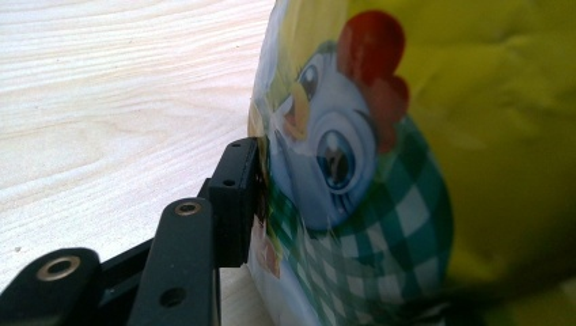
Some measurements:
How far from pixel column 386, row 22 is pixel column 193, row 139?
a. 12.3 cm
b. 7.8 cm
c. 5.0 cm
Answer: a.
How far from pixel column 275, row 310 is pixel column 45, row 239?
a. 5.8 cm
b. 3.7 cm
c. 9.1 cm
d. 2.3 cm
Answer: c.
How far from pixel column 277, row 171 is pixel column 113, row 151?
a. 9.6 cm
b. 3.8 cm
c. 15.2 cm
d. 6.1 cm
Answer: a.
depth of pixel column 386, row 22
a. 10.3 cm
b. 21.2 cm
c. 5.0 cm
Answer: c.
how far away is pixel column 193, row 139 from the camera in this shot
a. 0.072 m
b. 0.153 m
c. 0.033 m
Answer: b.
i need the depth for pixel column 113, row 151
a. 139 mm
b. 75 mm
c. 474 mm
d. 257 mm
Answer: a.
